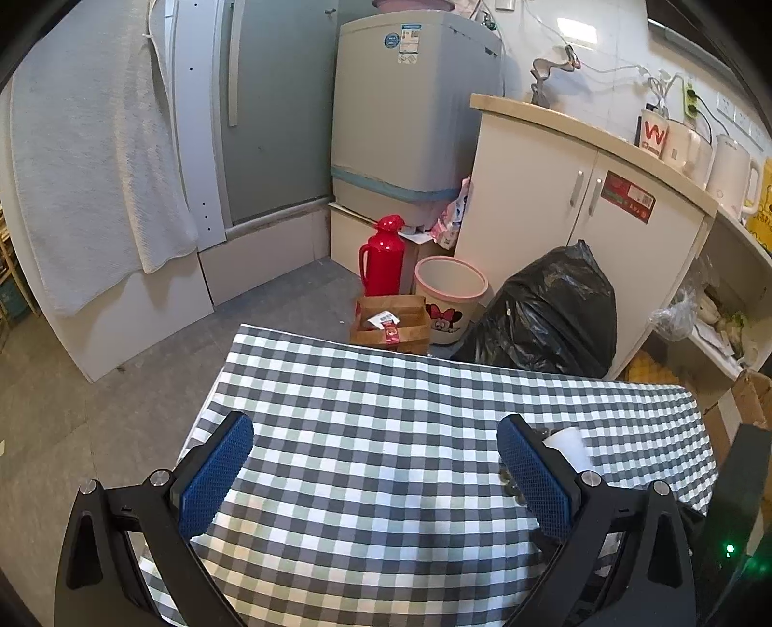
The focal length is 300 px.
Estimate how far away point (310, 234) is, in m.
1.220
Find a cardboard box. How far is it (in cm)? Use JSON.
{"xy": [414, 327], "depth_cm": 69.4}
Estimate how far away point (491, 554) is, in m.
0.141
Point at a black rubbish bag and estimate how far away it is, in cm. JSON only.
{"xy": [550, 319], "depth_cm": 66.3}
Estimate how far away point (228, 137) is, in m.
0.742
